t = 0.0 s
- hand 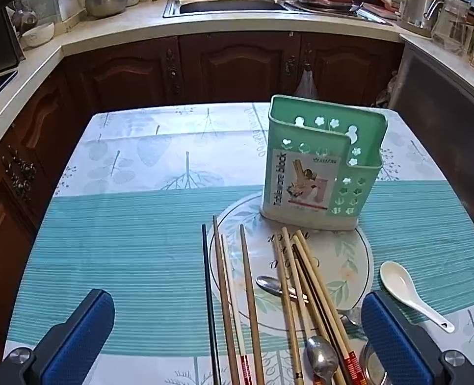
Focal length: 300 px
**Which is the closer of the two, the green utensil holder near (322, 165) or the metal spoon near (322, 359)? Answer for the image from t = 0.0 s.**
metal spoon

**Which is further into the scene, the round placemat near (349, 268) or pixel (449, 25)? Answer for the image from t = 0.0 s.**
pixel (449, 25)

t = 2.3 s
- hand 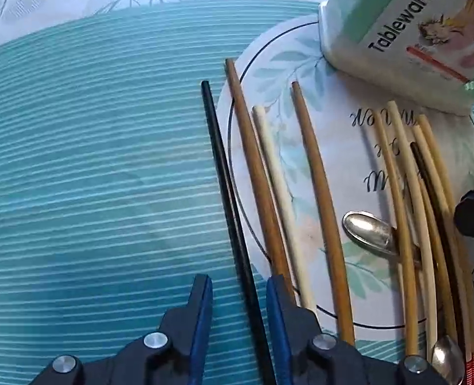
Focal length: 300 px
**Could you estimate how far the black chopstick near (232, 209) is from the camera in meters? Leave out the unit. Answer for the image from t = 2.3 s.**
0.153

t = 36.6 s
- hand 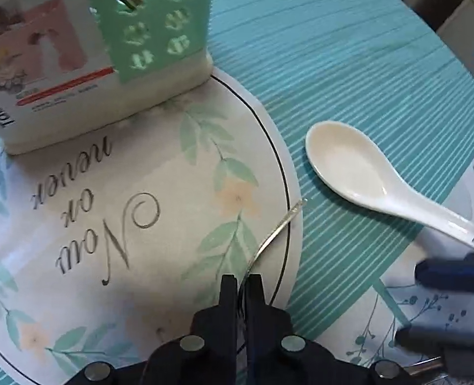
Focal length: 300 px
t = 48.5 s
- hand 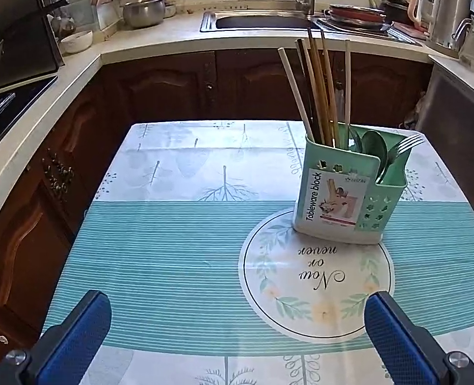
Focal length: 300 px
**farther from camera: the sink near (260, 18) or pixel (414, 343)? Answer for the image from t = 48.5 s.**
sink near (260, 18)

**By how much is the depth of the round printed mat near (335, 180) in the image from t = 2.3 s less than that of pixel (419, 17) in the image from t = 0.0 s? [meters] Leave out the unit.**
0.676

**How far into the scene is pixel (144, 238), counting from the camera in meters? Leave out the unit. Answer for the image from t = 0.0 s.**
0.374

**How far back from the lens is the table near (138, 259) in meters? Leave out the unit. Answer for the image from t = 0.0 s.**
0.352

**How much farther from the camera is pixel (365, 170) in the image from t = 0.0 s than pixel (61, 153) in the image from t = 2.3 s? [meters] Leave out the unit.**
0.159

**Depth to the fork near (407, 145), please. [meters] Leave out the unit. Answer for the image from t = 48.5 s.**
0.331

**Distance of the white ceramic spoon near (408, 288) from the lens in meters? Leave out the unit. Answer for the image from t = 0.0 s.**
0.315

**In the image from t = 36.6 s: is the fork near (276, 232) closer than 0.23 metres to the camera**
Yep

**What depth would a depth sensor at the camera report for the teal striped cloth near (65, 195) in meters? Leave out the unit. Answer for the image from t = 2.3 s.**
0.145

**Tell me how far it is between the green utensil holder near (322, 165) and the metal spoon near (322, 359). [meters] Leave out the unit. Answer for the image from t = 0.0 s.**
0.199

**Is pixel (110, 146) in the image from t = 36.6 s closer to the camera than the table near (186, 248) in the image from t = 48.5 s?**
Yep

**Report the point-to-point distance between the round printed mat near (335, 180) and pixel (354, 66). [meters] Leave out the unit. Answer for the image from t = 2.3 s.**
0.081

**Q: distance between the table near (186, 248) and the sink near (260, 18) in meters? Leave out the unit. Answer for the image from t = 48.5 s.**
1.053

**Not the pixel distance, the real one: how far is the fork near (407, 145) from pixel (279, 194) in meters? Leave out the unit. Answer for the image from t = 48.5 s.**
0.215

